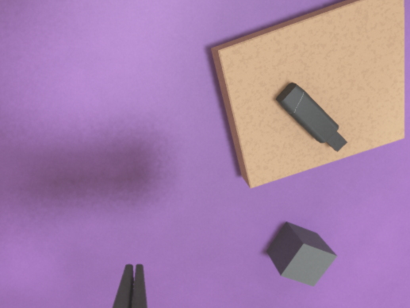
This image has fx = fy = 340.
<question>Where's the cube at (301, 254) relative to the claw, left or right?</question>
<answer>Right.</answer>
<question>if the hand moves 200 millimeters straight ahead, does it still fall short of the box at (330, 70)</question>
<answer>No.</answer>
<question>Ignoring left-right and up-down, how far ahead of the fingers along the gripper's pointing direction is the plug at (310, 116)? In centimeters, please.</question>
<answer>9.2 centimeters.</answer>
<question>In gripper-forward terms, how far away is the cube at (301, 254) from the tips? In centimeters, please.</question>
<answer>9.2 centimeters.</answer>
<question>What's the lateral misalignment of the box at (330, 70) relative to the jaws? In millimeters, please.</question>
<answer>Right 108 millimeters.</answer>
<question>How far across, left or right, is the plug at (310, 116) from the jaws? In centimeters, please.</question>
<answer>Right 9.6 centimeters.</answer>
